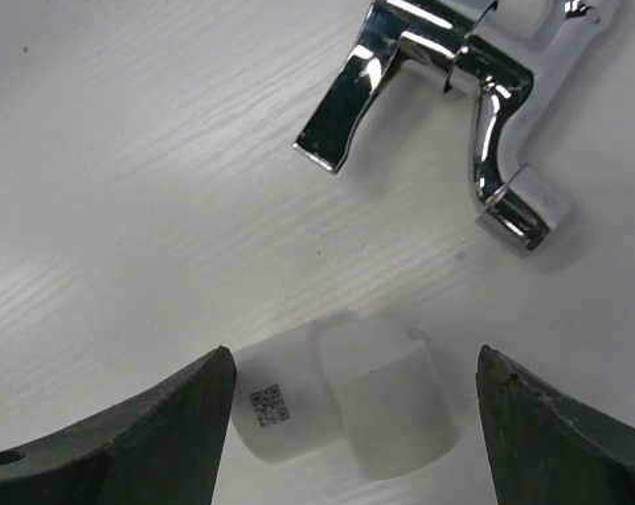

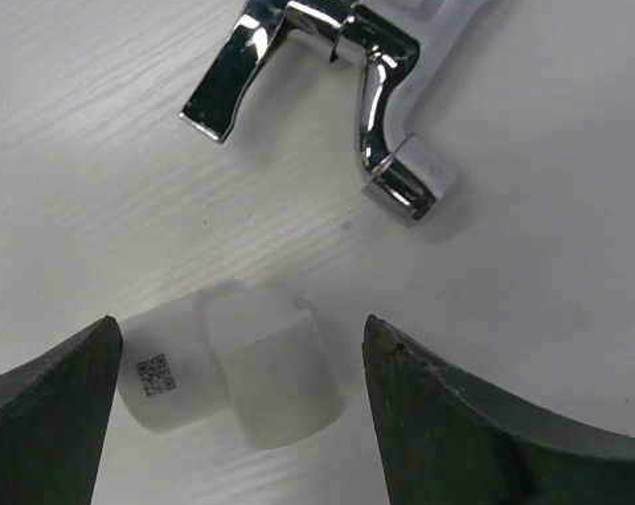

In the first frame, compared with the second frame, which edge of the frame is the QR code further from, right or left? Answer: left
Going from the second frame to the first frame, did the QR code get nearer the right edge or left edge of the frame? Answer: right edge
